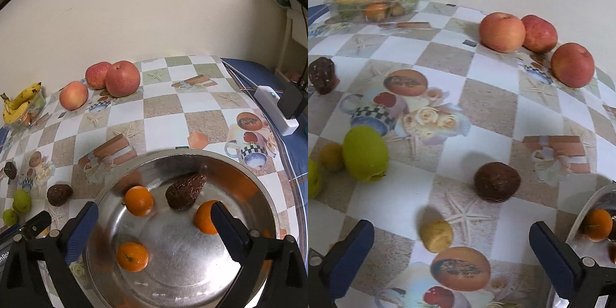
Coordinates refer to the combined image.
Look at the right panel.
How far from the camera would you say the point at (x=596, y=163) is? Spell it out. twenty-one centimetres
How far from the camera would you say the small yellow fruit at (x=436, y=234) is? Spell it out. thirteen centimetres
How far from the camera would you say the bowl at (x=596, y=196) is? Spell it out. sixteen centimetres
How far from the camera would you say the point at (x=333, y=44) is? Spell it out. twenty-one centimetres
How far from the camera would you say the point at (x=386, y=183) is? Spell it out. sixteen centimetres
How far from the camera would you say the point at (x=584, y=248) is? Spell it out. sixteen centimetres
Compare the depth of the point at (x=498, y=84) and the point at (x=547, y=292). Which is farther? the point at (x=498, y=84)
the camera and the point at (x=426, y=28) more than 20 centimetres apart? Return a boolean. true
